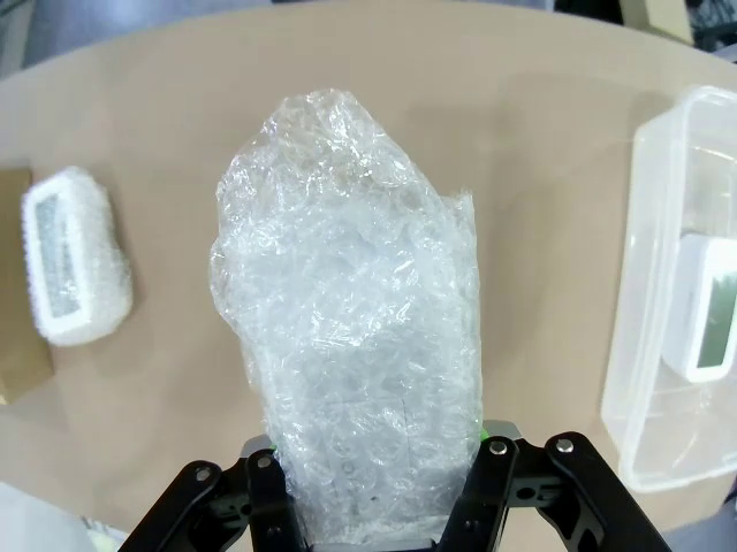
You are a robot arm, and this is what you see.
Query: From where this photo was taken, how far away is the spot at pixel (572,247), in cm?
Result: Approximately 33.1cm
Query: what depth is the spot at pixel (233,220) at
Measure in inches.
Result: Approximately 3.5in
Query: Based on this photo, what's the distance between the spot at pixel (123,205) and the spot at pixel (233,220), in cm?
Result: Approximately 32.7cm
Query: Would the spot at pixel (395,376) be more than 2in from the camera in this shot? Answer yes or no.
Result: Yes
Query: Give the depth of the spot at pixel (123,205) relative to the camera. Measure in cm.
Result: Approximately 33.9cm
